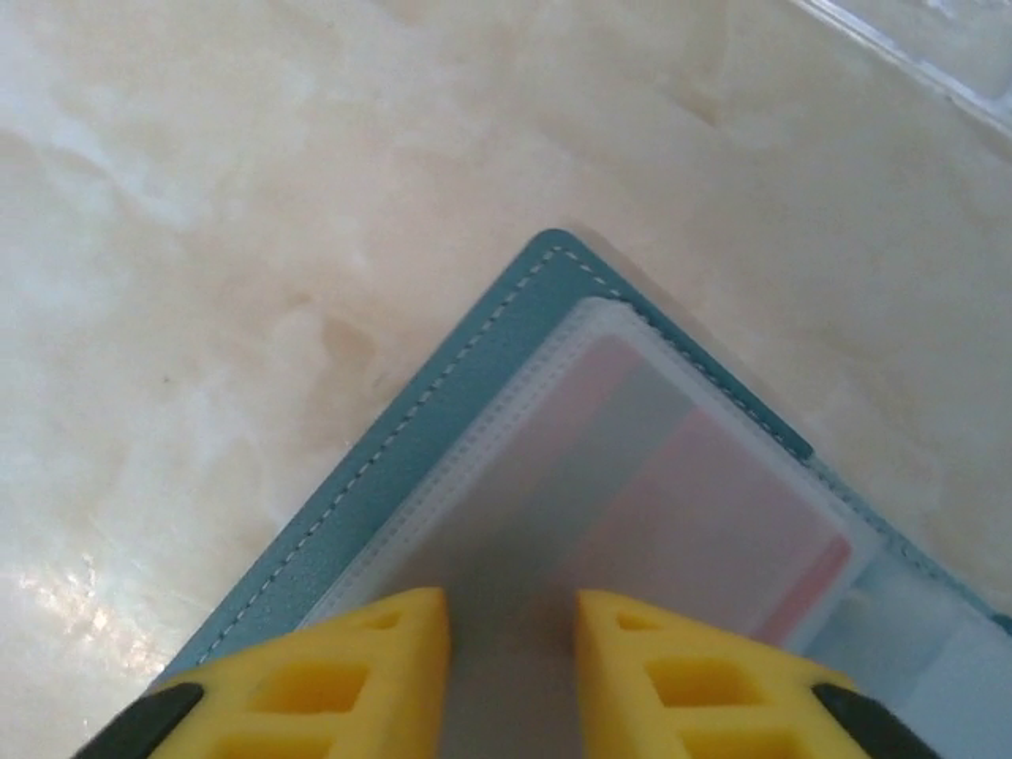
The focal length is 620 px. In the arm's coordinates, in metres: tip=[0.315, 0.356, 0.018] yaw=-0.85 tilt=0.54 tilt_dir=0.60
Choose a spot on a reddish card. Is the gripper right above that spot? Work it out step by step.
Reddish card: pixel (736, 530)
Where the gripper would land: (510, 621)
Error right in the picture: about 0.034 m
Error up in the picture: about 0.013 m
Picture right, in the arm's axes = (cos(yaw), sin(yaw)) = (cos(-0.85), sin(-0.85)) = (0.660, -0.751)
Picture up, in the arm's axes = (-sin(yaw), cos(yaw)) = (0.751, 0.660)
Move = error right * picture right + error up * picture up = 0.034 * (0.660, -0.751) + 0.013 * (0.751, 0.660) = (0.032, -0.017) m
New position = tip + move = (0.315, 0.356) + (0.032, -0.017) = (0.347, 0.339) m
Distance to move = sqrt(0.032^2 + (-0.017)^2) = 0.036 m
Lined up (within 0.02 m)? 0.036 >= 0.02, so no
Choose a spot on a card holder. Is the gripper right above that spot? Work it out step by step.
Card holder: pixel (415, 424)
Where the gripper would land: (510, 621)
Error right in the picture: about -0.015 m
Error up in the picture: about 0.030 m
Picture right, in the arm's axes = (cos(yaw), sin(yaw)) = (cos(-0.85), sin(-0.85)) = (0.660, -0.751)
Picture up, in the arm's axes = (-sin(yaw), cos(yaw)) = (0.751, 0.660)
Move = error right * picture right + error up * picture up = -0.015 * (0.660, -0.751) + 0.030 * (0.751, 0.660) = (0.013, 0.031) m
New position = tip + move = (0.315, 0.356) + (0.013, 0.031) = (0.328, 0.387) m
Distance to move = sqrt(0.013^2 + 0.031^2) = 0.034 m
Lined up (within 0.02 m)? 0.034 >= 0.02, so no
